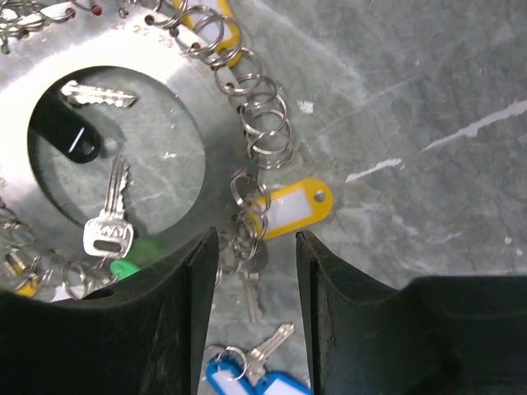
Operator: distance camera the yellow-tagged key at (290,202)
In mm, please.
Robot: around 167 millimeters
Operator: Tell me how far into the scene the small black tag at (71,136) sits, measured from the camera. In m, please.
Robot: around 0.154 meters
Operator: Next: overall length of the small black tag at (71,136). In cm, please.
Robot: around 3.8 centimeters
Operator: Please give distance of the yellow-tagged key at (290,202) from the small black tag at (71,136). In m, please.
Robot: around 0.111 meters
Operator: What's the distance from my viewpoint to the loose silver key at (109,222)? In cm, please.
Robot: around 17.4 centimeters
